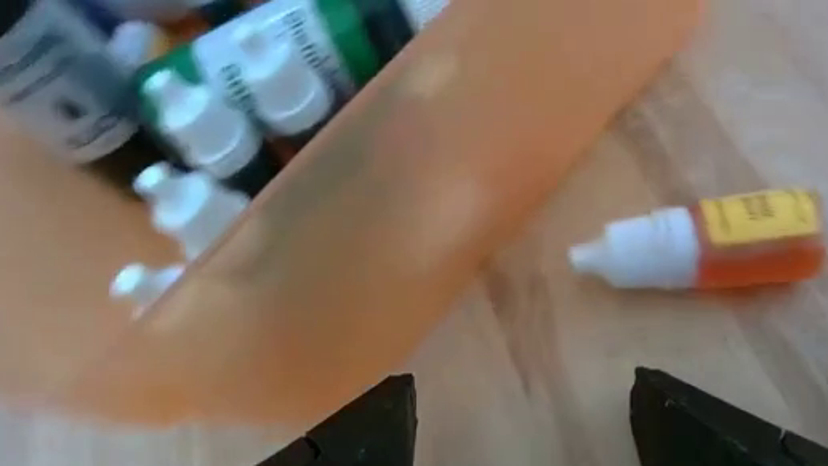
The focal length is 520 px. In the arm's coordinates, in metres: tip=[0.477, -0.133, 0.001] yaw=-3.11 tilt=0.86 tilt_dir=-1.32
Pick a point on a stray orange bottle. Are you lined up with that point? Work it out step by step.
Stray orange bottle: pixel (705, 249)
Where the gripper would land if lowered straight down: (524, 391)
Offset right in the picture ≈ 0.040 m
Offset up in the picture ≈ 0.021 m
Picture right, in the arm's axes = (cos(yaw), sin(yaw)) = (cos(-3.11), sin(-3.11)) = (-1.000, -0.032)
Picture up, in the arm's axes = (-sin(yaw), cos(yaw)) = (0.032, -1.000)
Move = offset right × picture right + offset up × picture up = 0.040 × (-1.000, -0.032) + 0.021 × (0.032, -1.000) = (-0.039, -0.022) m
New position = tip + move = (0.477, -0.133) + (-0.039, -0.022) = (0.438, -0.155) m
Length of the move = √((-0.039)² + (-0.022)²) = 0.045 m
Lined up (within 0.02 m)? 0.045 ≥ 0.02, so no
